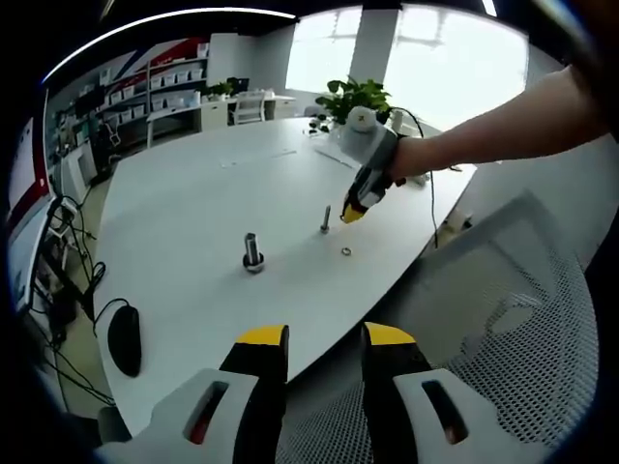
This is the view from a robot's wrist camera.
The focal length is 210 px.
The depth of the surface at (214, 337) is 22.8 cm.
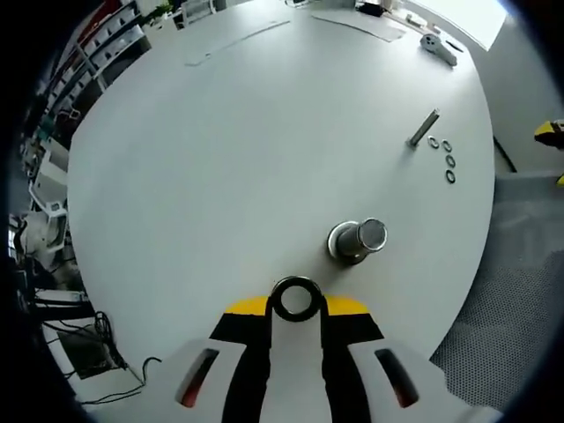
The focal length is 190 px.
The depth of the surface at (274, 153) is 18.6 cm.
